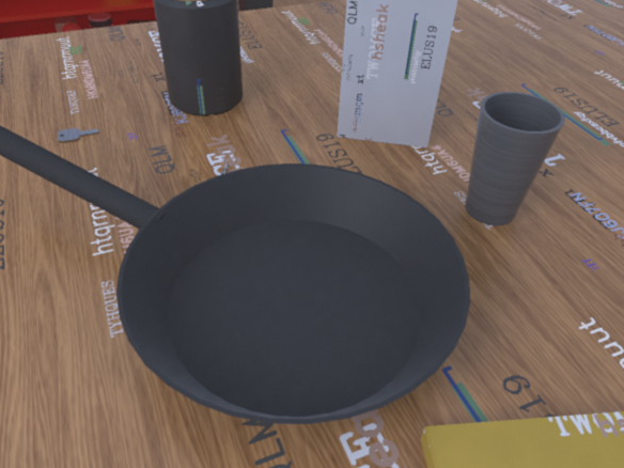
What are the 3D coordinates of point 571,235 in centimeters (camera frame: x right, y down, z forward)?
(22.8, 0.1, 47.8)

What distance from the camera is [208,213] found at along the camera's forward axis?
44.8 centimetres

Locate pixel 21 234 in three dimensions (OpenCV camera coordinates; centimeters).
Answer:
(-24.3, 0.0, 45.8)

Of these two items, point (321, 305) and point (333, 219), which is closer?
point (321, 305)

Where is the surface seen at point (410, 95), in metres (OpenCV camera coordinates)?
(0.097, -0.136, 0.536)

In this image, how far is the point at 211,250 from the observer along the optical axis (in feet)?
1.460

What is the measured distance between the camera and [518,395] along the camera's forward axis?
360 millimetres

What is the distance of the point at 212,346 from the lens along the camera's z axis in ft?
1.234

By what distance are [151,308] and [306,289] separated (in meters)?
0.114

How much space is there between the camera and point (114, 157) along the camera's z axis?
1.781ft

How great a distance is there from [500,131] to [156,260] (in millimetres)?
278

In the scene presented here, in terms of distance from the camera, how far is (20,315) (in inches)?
15.57

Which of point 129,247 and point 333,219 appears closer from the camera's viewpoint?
point 129,247

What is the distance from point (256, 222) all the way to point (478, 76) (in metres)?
0.397

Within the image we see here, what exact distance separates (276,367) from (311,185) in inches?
6.64

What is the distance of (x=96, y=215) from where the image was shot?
0.479 metres

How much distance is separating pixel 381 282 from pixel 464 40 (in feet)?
1.657

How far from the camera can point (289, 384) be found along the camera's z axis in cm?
35.6

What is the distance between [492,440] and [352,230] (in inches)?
8.11

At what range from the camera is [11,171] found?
521 millimetres
